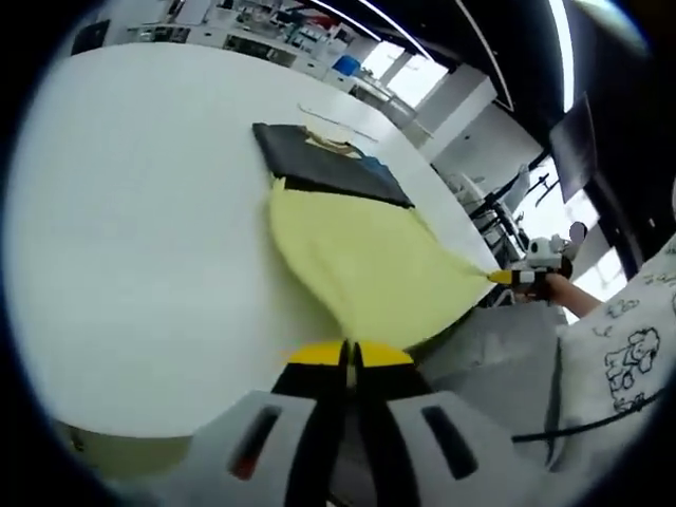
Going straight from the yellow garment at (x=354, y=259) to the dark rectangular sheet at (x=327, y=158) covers 21.1cm.
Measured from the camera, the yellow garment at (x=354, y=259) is 23.6cm away.
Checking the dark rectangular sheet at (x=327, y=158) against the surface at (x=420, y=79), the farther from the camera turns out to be the surface at (x=420, y=79).
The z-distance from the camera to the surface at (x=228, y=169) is 23.6cm.
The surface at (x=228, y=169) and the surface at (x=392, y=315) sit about 25.7cm from each other.
